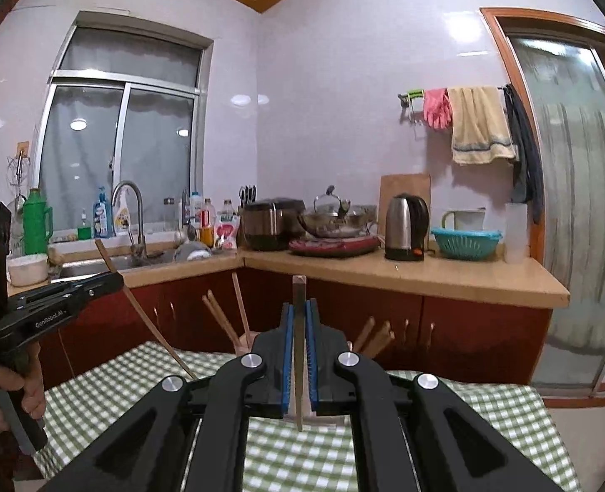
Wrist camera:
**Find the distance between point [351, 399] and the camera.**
6.6 centimeters

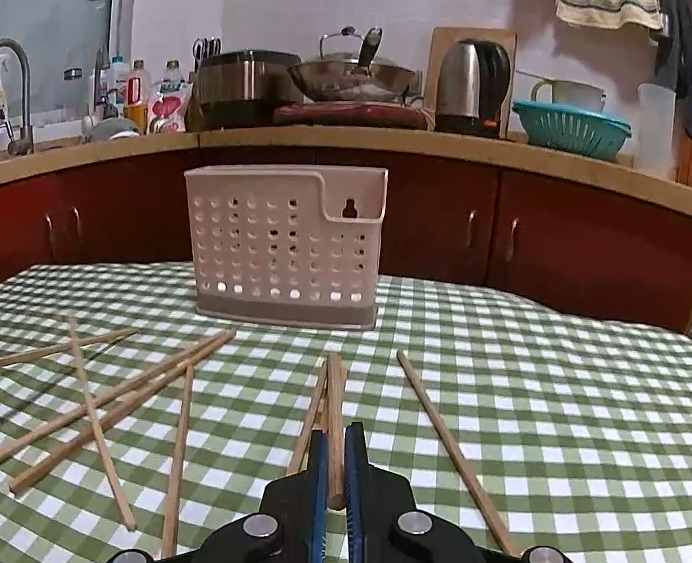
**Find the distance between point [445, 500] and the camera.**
20.6 centimeters

